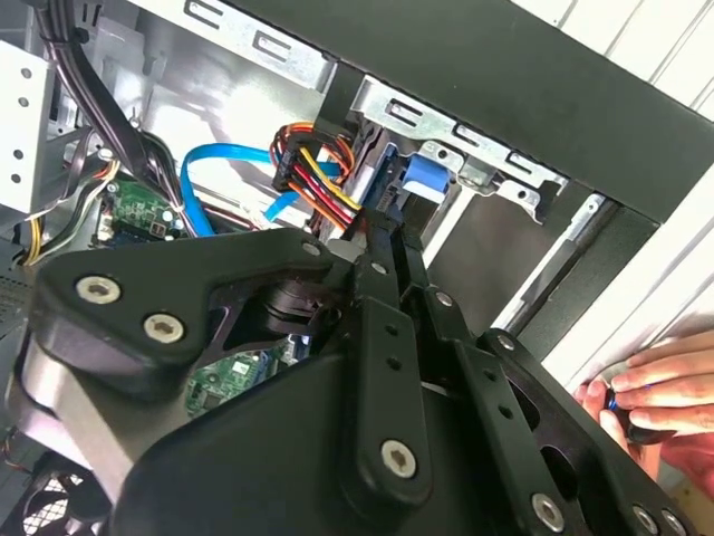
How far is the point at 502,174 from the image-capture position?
0.17m

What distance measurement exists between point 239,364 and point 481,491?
0.36m

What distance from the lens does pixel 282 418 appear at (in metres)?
0.07

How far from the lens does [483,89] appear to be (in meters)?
0.14

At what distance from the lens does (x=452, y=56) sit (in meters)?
0.14

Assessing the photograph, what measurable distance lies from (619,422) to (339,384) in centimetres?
41.0

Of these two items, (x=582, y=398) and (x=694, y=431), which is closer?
(x=694, y=431)

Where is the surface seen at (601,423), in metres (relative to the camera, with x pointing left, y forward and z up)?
(-0.222, 0.394, -0.142)

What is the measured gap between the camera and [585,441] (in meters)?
0.09

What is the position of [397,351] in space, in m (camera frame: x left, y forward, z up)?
(-0.008, 0.085, -0.016)

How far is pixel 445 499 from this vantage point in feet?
0.22

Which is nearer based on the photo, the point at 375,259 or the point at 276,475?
the point at 276,475

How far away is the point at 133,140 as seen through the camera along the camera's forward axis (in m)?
0.20

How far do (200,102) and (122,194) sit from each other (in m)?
0.09

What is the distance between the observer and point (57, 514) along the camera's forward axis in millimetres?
333

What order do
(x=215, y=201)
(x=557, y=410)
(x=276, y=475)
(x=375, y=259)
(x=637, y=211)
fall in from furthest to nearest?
(x=215, y=201) → (x=637, y=211) → (x=375, y=259) → (x=557, y=410) → (x=276, y=475)

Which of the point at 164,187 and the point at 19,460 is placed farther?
the point at 19,460

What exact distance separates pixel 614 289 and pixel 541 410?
0.34 meters

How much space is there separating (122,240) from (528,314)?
28.4cm

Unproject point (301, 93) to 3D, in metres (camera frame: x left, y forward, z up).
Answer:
(0.037, 0.305, 0.119)

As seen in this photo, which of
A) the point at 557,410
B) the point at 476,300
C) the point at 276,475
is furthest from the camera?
the point at 476,300

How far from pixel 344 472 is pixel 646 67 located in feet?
1.14

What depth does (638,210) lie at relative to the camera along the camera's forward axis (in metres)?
0.16
